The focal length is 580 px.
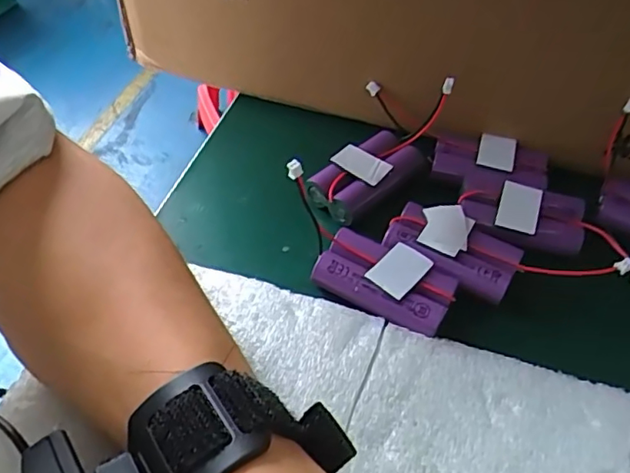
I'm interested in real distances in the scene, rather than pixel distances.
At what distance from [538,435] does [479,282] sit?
0.075 meters

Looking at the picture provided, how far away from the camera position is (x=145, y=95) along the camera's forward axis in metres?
1.592

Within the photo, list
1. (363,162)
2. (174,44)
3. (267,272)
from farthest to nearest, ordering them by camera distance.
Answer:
(174,44) → (363,162) → (267,272)

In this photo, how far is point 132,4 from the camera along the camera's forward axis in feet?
1.215

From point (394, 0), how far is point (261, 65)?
0.319 ft

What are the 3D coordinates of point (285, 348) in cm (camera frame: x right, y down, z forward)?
(-1.3, 5.0, 25.7)

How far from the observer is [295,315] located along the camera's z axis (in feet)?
0.888

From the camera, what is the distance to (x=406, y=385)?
0.816ft

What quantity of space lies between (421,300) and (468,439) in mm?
65

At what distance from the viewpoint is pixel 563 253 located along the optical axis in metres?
0.304

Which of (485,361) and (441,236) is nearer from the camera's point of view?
(485,361)

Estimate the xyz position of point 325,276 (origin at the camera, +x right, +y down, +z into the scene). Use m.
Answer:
(0.005, 0.020, 0.283)

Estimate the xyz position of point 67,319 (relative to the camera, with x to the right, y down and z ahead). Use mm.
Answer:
(-87, 29, 203)

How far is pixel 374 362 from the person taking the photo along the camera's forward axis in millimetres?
256

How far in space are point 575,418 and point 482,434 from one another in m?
0.043

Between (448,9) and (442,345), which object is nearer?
(442,345)

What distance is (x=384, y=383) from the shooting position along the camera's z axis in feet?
0.814

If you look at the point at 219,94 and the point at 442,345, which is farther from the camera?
the point at 219,94

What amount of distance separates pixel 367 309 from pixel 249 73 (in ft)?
0.594

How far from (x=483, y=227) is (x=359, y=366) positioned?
10.6 centimetres

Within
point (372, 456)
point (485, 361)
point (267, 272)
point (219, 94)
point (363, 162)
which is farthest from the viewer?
point (219, 94)

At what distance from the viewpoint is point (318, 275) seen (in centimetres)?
28.5

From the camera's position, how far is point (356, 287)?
277 mm
